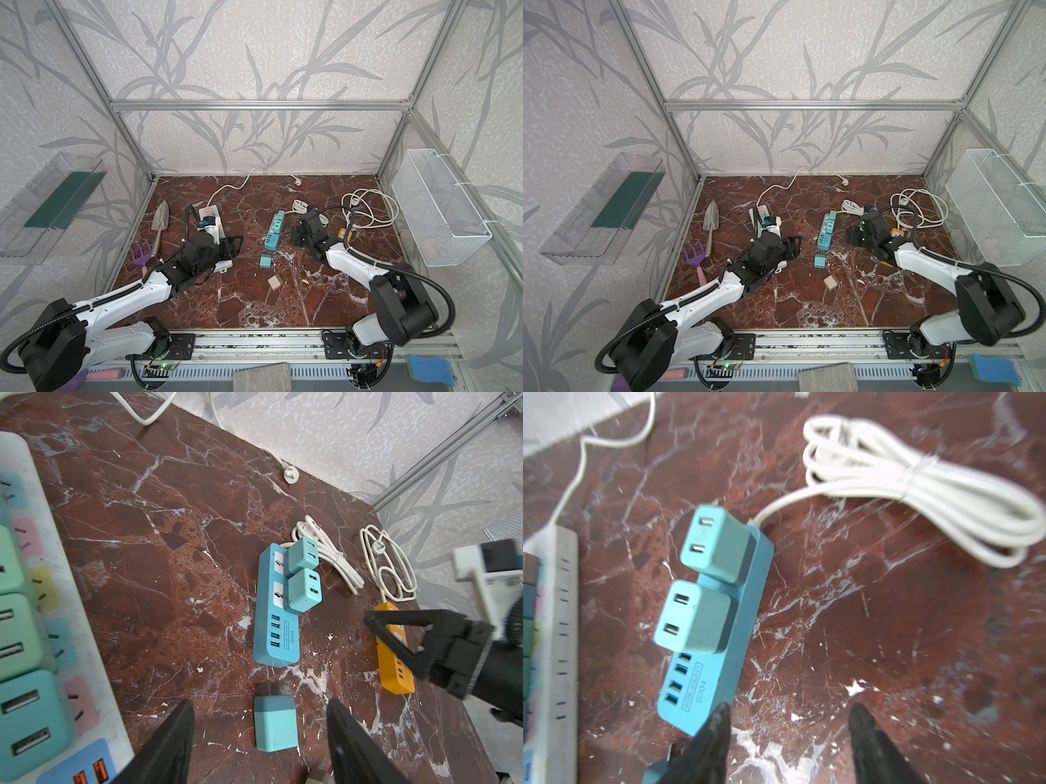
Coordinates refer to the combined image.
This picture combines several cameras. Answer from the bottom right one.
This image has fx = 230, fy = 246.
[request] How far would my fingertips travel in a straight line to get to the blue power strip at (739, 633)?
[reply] 10.2 cm
